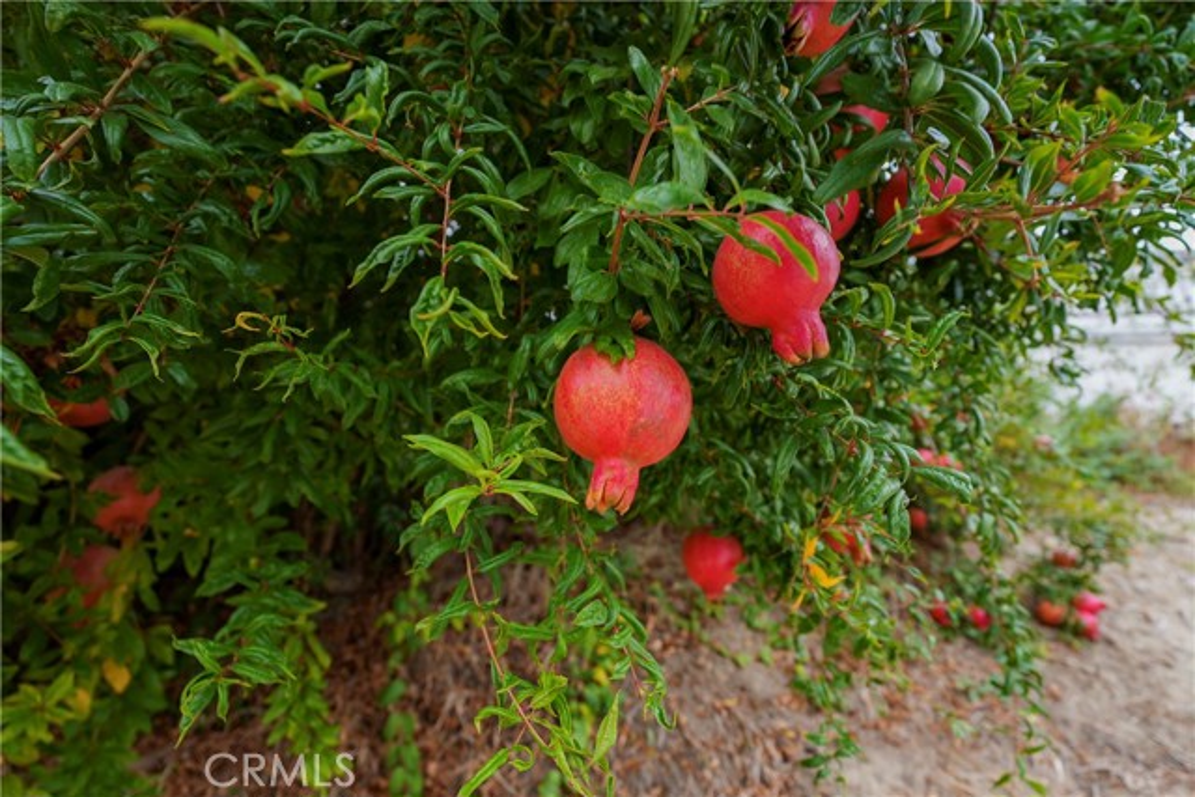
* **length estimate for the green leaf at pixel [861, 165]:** 0.072 m
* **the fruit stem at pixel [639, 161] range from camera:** 0.459 m
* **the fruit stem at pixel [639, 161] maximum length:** 0.119 m
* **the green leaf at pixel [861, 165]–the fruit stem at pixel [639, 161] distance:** 0.154 m
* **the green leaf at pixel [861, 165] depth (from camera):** 0.513 m
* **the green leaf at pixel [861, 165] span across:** 0.023 m
